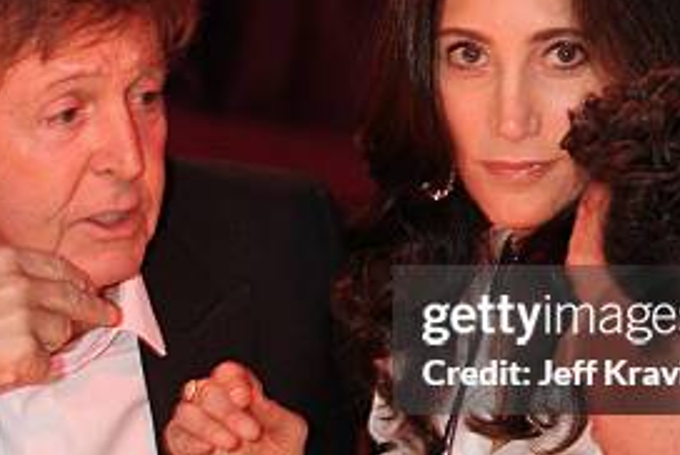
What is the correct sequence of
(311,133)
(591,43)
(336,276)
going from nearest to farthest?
(591,43), (336,276), (311,133)

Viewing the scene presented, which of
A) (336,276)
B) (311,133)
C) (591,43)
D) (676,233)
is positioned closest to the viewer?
(676,233)

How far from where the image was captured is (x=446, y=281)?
239 centimetres

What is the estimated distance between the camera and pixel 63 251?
2395 mm

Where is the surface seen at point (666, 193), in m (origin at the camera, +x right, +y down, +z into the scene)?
(0.23, -0.02, 1.70)

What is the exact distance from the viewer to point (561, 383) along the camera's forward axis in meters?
2.14

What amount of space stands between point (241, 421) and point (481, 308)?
248mm

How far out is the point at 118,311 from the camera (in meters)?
2.34

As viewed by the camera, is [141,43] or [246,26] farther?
[246,26]

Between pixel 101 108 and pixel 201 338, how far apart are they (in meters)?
0.29

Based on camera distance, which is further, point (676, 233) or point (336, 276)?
point (336, 276)

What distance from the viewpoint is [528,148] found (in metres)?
2.24

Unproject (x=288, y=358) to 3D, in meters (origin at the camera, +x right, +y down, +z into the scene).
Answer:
(-0.05, 0.14, 2.56)

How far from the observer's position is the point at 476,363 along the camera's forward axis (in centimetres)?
221

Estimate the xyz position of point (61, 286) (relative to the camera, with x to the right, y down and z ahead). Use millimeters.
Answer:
(-254, 54, 2192)

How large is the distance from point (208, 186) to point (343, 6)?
153 inches

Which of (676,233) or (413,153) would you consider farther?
(413,153)

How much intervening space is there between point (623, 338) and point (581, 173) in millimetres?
439

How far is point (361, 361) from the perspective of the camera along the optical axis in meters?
2.45

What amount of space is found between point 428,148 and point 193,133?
426 centimetres

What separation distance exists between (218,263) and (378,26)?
358 mm

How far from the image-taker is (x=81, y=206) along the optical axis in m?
2.37

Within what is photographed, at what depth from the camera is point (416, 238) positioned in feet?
7.90
